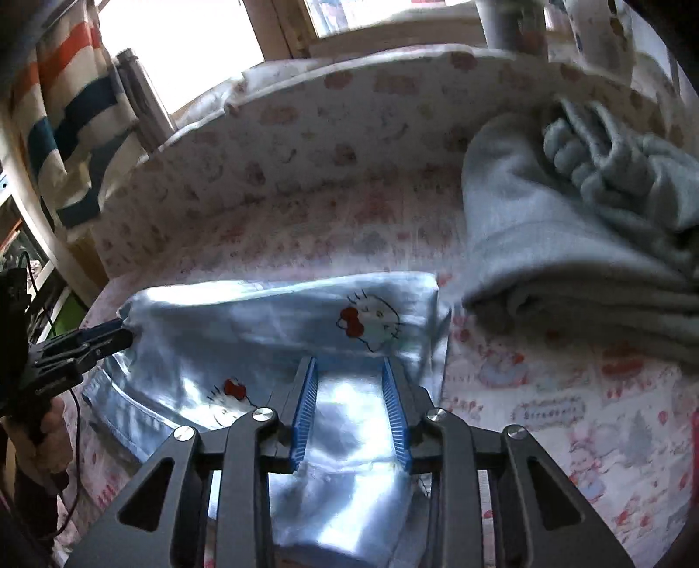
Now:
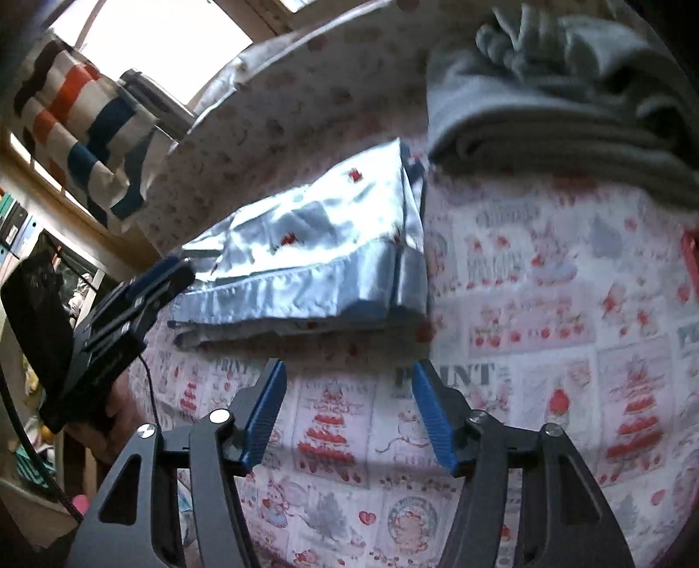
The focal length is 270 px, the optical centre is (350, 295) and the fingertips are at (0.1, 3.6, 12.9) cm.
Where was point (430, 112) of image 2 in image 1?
[474, 226]
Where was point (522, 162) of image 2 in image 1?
[574, 330]
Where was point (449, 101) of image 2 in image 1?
[507, 221]
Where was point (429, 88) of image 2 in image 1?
[468, 182]
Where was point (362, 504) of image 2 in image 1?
out of view
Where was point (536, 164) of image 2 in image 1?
[589, 334]
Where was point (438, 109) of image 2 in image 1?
[490, 229]
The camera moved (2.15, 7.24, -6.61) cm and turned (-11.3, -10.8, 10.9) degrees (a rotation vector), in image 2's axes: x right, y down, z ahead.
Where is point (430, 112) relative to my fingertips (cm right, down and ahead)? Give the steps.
In image 1: (474, 226)
Lens distortion: significant, but it mostly cancels in the depth
With the camera's turn undone = (474, 226) rotated by (11.3, 10.8, -10.9) degrees = (532, 120)
Shift in x = 532 - 430 = 102 px
Pixels from centre = 532 - 350 = 182 px
Depth = (focal length · move right - pixels from centre · move ahead) / shift = (270 · 2.15 - 182 · (-6.61)) / 102 = (580.5 - (-1203.02)) / 102 = 1783.52 / 102 = 17.5 cm
Right of the camera ≈ 6.5 cm
Down from the camera ≈ -14.8 cm
From the fingertips = (right, down, depth) - fingertips = (6.5, -14.8, 17.5) - (0.1, 3.6, 12.9) = (6.4, -18.4, 4.6) cm
Between the fingers? no
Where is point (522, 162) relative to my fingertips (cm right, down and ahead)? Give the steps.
In image 1: (574, 330)
Lens distortion: too large to triangulate
Depth ≈ 15.4 cm
Right of the camera ≈ 12.9 cm
Down from the camera ≈ -10.0 cm
From the fingertips = (right, down, depth) - fingertips = (12.9, -10.0, 15.4) - (0.1, 3.6, 12.9) = (12.8, -13.6, 2.5) cm
Between the fingers? no
